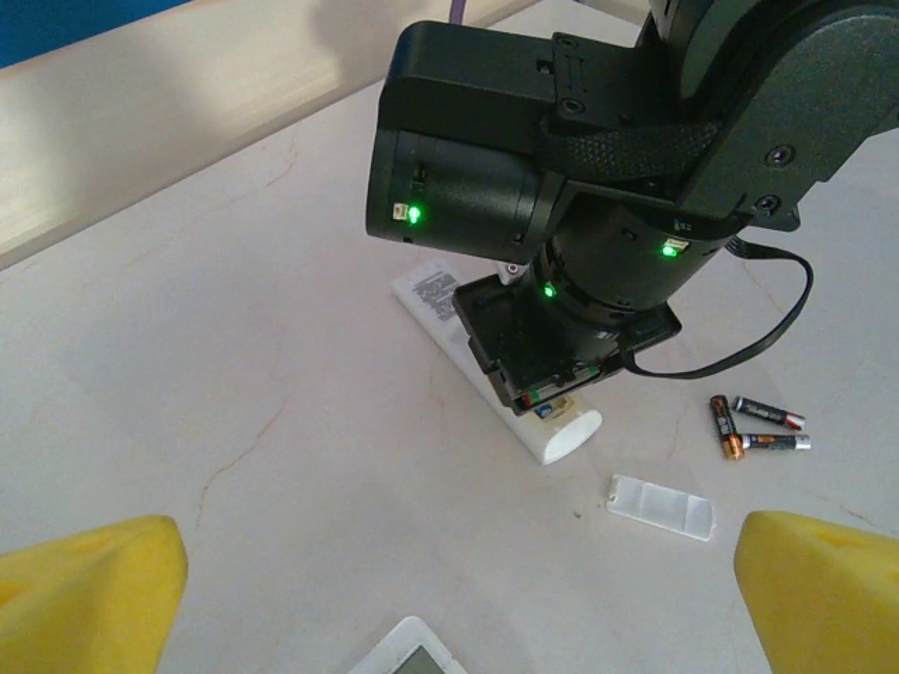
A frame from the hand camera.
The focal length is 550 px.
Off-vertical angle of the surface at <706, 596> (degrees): 90
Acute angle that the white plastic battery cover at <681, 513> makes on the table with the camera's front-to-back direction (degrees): 68
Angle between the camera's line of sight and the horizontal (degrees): 54
